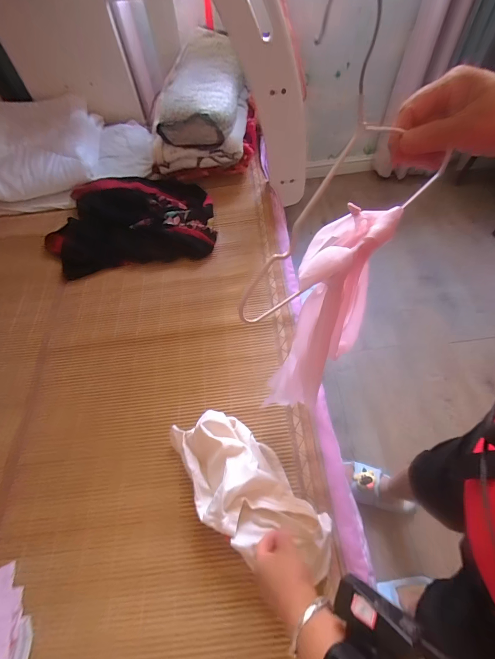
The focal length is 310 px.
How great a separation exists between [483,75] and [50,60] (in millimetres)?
1495

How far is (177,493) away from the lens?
597 mm

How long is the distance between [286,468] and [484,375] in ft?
3.273

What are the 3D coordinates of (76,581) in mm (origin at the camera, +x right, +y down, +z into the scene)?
(-309, 460, 527)

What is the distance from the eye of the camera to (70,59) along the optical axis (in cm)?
117.5

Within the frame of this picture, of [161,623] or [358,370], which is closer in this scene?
[161,623]

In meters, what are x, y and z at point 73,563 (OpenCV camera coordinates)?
(-0.325, 0.439, 0.546)

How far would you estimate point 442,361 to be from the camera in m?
1.212

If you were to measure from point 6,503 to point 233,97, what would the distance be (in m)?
1.258

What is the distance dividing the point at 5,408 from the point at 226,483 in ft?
1.945

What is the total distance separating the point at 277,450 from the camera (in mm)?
630

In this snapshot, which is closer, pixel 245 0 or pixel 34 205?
pixel 245 0

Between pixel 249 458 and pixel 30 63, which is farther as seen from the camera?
pixel 30 63

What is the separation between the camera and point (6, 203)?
3.576ft

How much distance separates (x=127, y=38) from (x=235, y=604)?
5.749ft

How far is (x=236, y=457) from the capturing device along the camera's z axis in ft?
1.888

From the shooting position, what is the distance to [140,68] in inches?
51.68

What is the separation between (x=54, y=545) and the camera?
56.6 centimetres

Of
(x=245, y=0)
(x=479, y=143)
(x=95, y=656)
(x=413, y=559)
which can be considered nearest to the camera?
(x=479, y=143)

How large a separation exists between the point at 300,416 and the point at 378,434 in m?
0.552

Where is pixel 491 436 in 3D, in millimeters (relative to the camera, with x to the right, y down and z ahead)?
(235, 105, 286)

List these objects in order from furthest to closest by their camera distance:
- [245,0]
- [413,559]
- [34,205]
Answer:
[34,205]
[413,559]
[245,0]

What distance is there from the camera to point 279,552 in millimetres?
346
